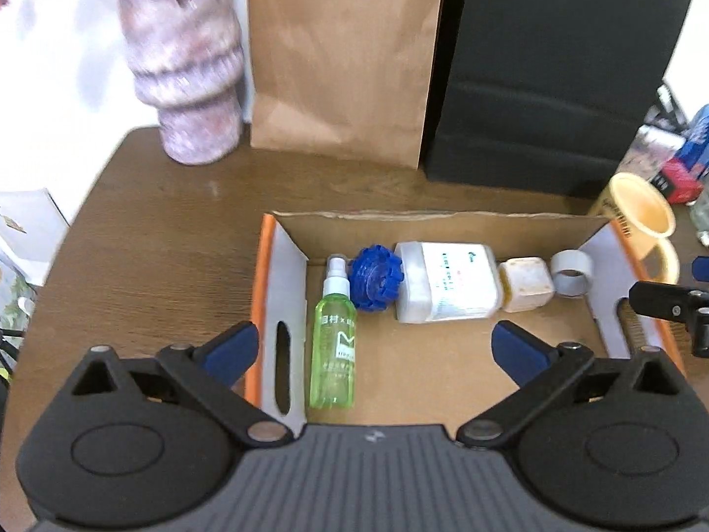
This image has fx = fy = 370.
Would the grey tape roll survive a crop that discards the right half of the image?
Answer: No.
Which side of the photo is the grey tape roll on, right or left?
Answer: Right.
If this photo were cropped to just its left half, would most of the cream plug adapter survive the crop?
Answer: No.
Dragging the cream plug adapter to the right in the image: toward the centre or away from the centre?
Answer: Away from the centre.
